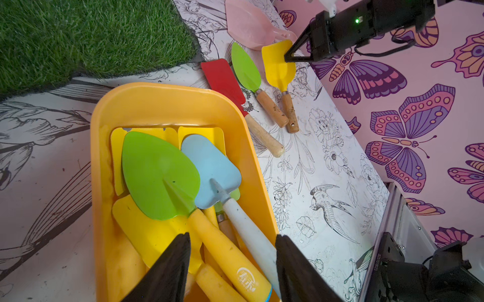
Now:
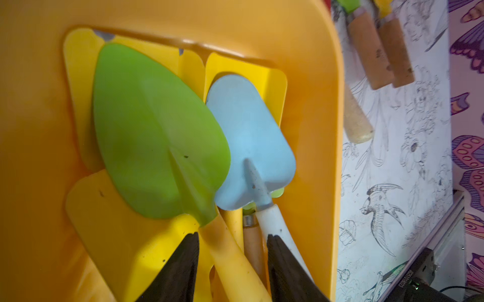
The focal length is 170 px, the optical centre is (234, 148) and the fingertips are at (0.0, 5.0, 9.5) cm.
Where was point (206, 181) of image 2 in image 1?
[188, 193]
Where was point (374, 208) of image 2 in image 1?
[321, 204]
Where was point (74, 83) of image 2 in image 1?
[114, 152]
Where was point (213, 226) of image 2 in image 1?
[197, 218]
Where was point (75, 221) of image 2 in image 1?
[118, 221]
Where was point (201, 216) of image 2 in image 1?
[189, 213]
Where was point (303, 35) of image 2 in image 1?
[223, 109]
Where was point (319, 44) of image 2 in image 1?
[232, 111]
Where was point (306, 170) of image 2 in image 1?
[247, 176]
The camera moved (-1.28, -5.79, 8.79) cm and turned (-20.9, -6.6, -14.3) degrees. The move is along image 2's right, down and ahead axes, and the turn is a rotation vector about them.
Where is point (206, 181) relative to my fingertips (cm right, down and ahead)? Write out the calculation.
Match in image 1: (188, 193)
Lens distortion: small
With the camera's turn undone = (188, 193) rotated by (20.9, 6.6, 14.3) degrees = (207, 120)
Parallax in y = 120 − 181 = -61 px
Pixels from centre = 120 − 148 = -28 px
Depth = (focal length × move down − pixels from centre × move ahead) ÷ parallax = (170 × (-5.79) − (-28) × 8.79) ÷ (-61) = (-984.3 − (-246.12)) ÷ (-61) = -738.18 ÷ (-61) = 12.1 cm
Right of the camera ≈ -1.9 cm
Down from the camera ≈ 2.2 cm
Offset = (right, down, depth) − fingertips = (-1.9, 2.2, 12.1) − (0.0, 5.0, 9.5) = (-1.9, -2.8, 2.6) cm
Between the fingers? no
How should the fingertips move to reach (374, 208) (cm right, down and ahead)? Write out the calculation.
Match in image 1: (321, 204)
Lens distortion: small
With the camera's turn undone = (321, 204) rotated by (20.9, 6.6, 14.3) degrees = (331, 164)
Parallax in y = 164 − 208 = -44 px
Pixels from centre = 164 − 148 = 16 px
Depth = (focal length × move down − pixels from centre × move ahead) ÷ parallax = (170 × (-5.79) − 16 × 8.79) ÷ (-44) = (-984.3 − 140.64) ÷ (-44) = -1124.94 ÷ (-44) = 25.6 cm
Right of the camera ≈ 21.2 cm
Down from the camera ≈ 8.5 cm
Offset = (right, down, depth) − fingertips = (21.2, 8.5, 25.6) − (0.0, 5.0, 9.5) = (21.2, 3.5, 16.1) cm
Between the fingers? no
